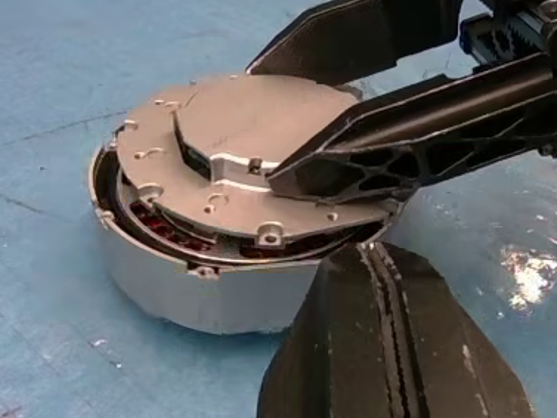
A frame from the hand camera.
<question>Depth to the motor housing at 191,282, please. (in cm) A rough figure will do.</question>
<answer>15</answer>
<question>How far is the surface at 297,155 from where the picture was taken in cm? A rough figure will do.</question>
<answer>15</answer>
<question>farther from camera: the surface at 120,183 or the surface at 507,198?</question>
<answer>surface at 507,198</answer>
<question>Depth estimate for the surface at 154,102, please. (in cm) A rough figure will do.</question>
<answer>19</answer>
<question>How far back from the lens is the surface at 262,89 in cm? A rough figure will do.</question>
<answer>19</answer>
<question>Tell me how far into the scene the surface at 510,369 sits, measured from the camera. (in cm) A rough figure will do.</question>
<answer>7</answer>
